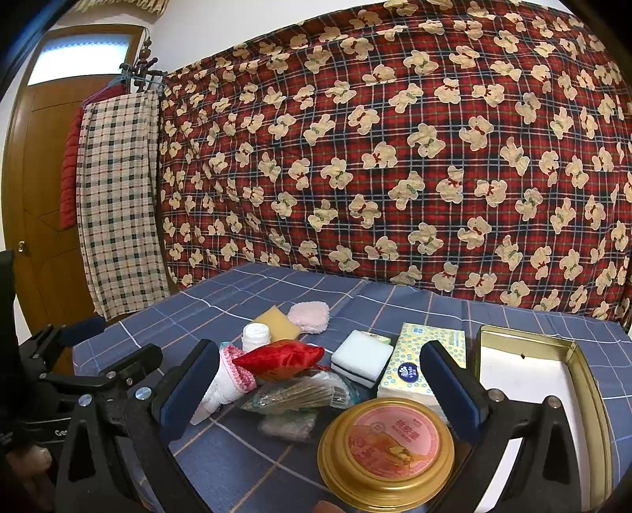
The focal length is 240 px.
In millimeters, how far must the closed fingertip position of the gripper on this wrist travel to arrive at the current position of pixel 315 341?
246

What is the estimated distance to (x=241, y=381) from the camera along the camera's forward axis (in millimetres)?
207

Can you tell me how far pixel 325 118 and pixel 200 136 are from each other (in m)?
0.458

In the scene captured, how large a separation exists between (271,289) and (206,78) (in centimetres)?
75.7

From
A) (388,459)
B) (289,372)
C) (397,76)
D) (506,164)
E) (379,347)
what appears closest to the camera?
(388,459)

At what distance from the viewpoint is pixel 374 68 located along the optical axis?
1.283 ft

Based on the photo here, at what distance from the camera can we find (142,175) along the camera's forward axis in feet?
2.431

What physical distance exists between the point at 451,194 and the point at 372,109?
0.798ft

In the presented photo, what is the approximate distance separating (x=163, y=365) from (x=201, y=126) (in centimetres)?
73.8

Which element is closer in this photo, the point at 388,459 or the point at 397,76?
the point at 388,459

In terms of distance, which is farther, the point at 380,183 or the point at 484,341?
the point at 380,183

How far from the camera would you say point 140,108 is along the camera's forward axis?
627 millimetres

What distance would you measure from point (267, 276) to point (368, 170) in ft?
1.193

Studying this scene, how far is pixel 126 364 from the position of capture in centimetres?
10.6

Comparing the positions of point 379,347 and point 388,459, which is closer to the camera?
point 388,459

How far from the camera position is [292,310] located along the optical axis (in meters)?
0.400

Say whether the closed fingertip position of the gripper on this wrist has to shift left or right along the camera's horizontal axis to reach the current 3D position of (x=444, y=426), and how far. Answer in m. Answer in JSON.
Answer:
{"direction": "right", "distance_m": 0.106}

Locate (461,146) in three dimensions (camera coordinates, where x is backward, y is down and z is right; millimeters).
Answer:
(-366, -245, 277)

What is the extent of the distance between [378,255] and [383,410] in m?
0.399

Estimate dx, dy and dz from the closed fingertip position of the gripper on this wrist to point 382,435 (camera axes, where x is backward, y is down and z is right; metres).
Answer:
(-0.030, 0.095, 0.050)

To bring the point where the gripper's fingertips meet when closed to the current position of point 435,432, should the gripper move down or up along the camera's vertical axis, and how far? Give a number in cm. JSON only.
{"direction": "down", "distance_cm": 9.7}

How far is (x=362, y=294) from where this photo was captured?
515 mm

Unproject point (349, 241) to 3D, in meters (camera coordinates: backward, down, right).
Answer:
(-0.555, -0.070, 0.070)

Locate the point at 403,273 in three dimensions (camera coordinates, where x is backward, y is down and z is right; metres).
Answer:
(-0.532, 0.003, 0.194)

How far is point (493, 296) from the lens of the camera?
0.451m

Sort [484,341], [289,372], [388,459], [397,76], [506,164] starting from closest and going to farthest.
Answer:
1. [388,459]
2. [289,372]
3. [484,341]
4. [506,164]
5. [397,76]

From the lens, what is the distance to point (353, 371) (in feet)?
0.833
